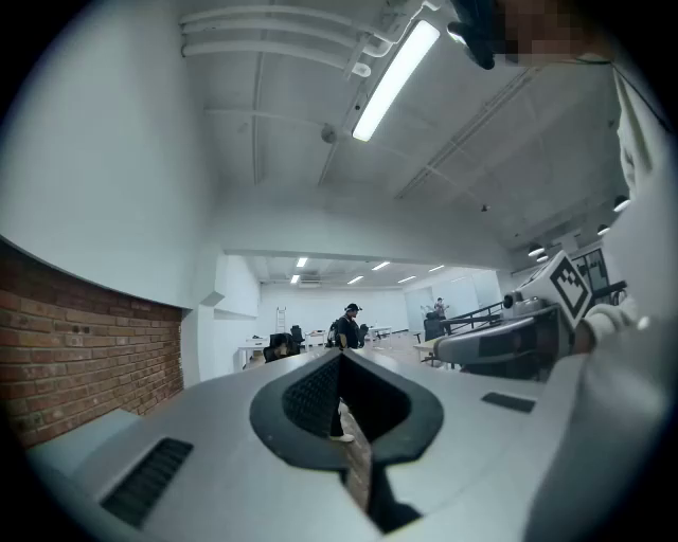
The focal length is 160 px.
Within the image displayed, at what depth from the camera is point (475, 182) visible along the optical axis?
2.351m

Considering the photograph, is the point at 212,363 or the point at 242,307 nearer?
the point at 212,363

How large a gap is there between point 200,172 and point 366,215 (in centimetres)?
231.2

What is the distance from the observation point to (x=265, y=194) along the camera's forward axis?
203.1 cm

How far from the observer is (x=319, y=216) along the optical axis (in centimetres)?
223.5

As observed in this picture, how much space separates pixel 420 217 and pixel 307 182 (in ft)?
7.611

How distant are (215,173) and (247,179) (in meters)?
0.461

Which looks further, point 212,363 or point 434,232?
point 434,232

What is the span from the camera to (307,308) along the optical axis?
644.8 centimetres

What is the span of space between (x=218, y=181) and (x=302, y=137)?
1229 mm

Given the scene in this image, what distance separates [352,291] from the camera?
6.796 metres

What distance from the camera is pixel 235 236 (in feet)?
5.731

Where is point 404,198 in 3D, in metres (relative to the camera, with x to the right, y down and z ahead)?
(1.405, -1.485, 3.027)

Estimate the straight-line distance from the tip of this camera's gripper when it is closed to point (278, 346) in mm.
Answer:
1837

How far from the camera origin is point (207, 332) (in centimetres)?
143.0

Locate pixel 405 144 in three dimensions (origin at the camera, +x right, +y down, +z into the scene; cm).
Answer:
(95.9, -175.7, 180.0)

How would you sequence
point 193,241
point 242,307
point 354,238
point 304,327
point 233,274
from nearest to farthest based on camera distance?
point 193,241
point 354,238
point 233,274
point 242,307
point 304,327

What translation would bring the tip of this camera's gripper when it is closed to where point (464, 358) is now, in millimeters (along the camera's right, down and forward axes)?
(113, 31, 6)

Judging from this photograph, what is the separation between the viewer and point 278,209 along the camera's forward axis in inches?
80.34

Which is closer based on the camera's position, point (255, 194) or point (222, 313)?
point (255, 194)

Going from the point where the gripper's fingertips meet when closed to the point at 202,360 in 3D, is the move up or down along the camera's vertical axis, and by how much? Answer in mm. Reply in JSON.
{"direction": "down", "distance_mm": 891}

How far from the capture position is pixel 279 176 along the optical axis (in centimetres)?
215.7

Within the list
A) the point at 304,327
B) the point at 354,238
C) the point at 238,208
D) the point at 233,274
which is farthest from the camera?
the point at 304,327

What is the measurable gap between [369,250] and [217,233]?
207.8cm

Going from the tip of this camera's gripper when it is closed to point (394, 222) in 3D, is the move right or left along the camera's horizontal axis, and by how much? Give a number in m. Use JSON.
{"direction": "right", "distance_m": 1.032}

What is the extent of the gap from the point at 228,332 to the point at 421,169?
4660 mm

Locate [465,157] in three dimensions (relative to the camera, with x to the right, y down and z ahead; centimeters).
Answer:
(210.0, -183.6, 185.6)
